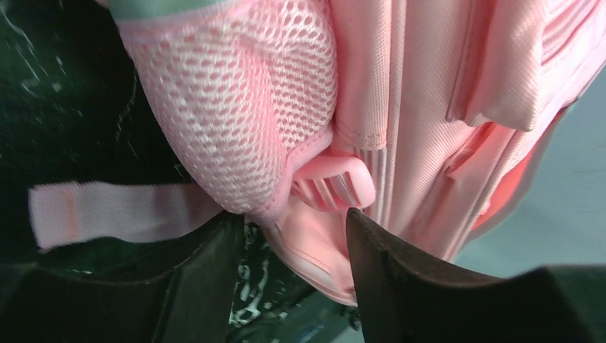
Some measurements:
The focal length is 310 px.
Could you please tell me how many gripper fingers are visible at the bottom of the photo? Two gripper fingers
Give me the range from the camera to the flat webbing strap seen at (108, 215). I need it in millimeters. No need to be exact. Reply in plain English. It's roughly 140mm from the lens.
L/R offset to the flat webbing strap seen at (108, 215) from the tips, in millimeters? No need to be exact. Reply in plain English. Close to 84mm to the left.
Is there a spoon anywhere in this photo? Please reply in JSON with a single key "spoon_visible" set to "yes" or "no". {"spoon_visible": "no"}
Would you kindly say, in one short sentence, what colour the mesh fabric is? The mesh fabric is pink.
